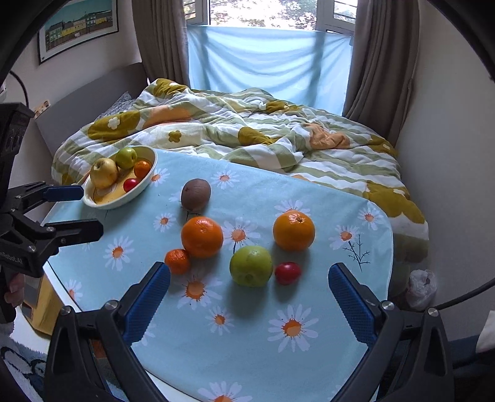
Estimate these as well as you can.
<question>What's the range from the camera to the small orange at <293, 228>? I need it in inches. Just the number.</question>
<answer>9.5</answer>
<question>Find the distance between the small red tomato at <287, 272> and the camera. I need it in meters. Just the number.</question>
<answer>0.226</answer>
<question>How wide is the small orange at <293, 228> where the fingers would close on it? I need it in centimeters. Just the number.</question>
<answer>5.8</answer>
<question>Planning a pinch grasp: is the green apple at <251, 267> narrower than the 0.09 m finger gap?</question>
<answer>yes</answer>
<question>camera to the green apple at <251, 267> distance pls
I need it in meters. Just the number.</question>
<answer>0.207</answer>
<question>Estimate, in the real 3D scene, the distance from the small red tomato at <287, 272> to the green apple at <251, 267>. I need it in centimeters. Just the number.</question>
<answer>5.1</answer>
